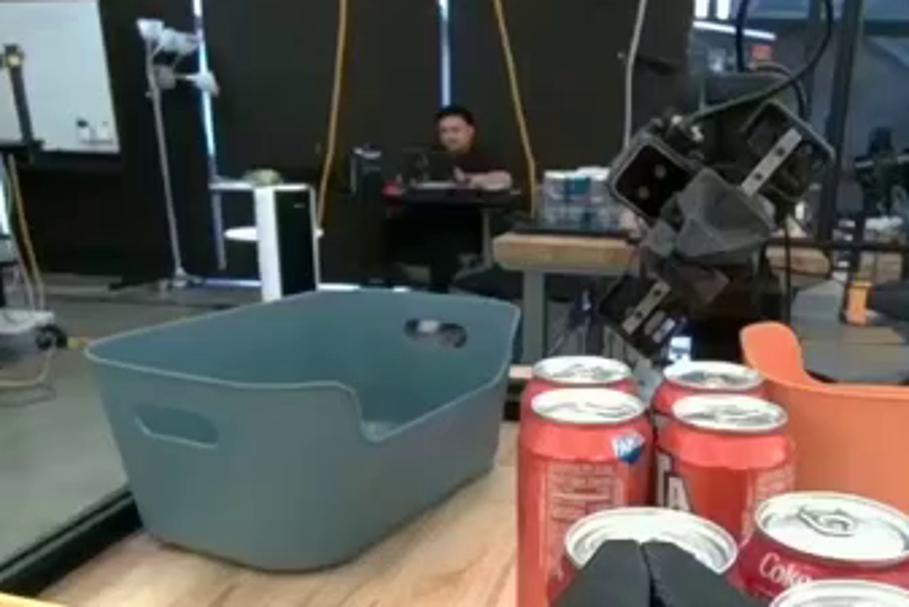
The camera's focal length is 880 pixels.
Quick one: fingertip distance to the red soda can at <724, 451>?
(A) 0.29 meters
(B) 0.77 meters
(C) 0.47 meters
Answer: (A)
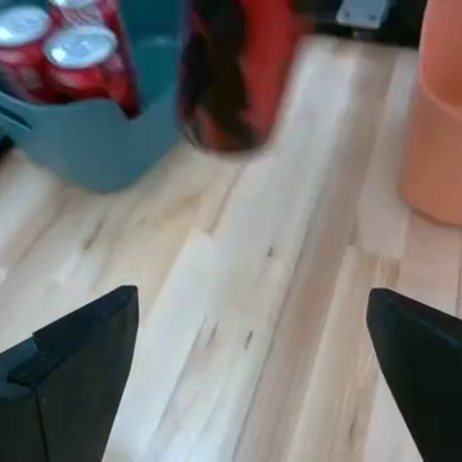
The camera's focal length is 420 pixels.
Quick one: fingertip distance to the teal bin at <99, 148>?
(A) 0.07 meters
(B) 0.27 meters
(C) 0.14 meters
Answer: (B)
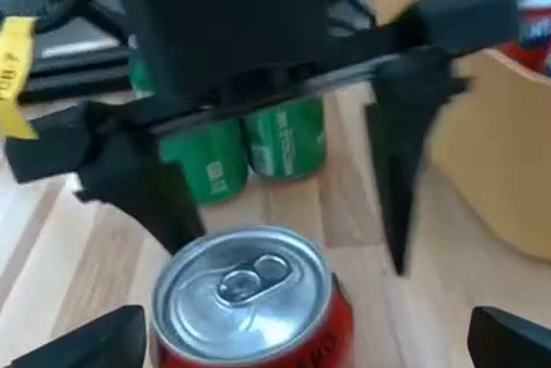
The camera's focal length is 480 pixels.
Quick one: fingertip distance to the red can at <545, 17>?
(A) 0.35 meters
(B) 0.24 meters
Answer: (B)
